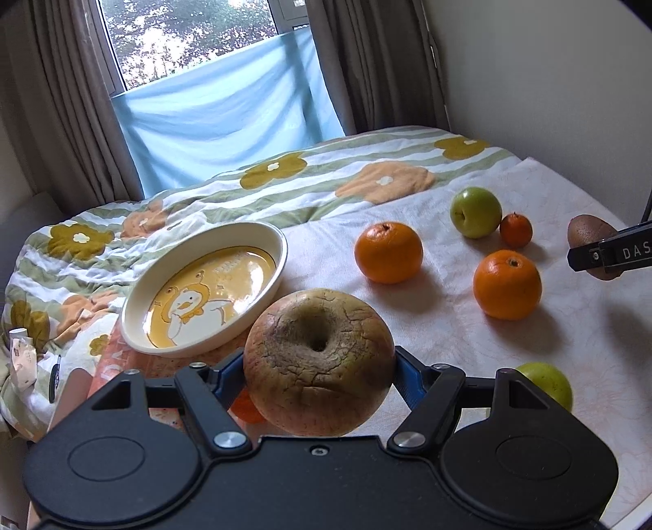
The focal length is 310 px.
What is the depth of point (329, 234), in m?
0.349
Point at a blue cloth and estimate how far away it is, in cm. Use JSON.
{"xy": [228, 110], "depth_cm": 132.0}
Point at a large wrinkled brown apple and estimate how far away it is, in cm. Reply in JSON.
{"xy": [320, 361], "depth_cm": 11.2}
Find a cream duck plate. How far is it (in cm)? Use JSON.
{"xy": [203, 292], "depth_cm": 31.8}
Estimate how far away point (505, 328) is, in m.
0.200
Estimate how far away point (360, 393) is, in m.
0.108
